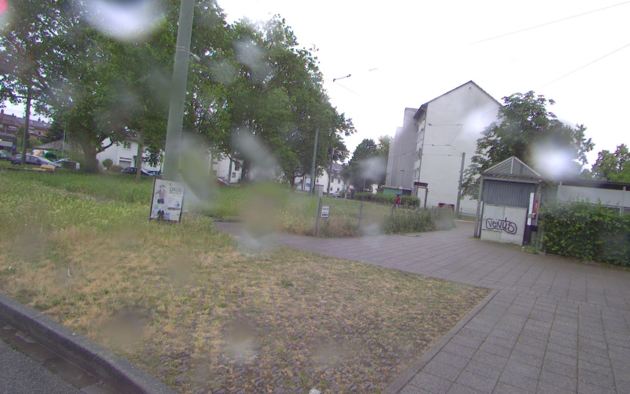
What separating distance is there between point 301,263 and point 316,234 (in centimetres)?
438

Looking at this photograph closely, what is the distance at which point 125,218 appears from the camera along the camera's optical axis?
27.2 feet

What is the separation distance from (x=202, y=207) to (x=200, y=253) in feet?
27.4

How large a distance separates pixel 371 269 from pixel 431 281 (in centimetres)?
117

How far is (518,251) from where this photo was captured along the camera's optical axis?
12.8 meters

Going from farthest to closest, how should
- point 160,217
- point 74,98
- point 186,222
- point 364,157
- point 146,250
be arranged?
point 364,157 → point 74,98 → point 186,222 → point 160,217 → point 146,250

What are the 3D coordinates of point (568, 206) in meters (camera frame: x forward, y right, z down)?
(11.83, 7.72, 0.27)

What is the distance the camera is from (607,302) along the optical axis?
21.7ft

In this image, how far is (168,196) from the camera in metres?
9.40

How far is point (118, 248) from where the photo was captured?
23.6ft

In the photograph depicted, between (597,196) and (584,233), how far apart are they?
1706 mm

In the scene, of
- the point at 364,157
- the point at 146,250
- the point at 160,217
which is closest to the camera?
the point at 146,250

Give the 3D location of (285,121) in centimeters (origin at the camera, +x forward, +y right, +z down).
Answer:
(3449, -243, -611)

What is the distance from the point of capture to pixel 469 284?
7.09 meters

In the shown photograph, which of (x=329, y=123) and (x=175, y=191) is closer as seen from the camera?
(x=175, y=191)

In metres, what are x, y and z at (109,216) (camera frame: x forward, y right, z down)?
(9.56, -4.62, 0.42)

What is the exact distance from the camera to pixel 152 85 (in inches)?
860

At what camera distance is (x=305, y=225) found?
12.2m

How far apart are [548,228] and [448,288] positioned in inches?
279

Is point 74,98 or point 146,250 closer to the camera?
point 146,250

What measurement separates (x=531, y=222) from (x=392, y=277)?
26.2 feet

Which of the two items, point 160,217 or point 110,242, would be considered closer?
point 110,242

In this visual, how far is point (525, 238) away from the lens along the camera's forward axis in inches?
585
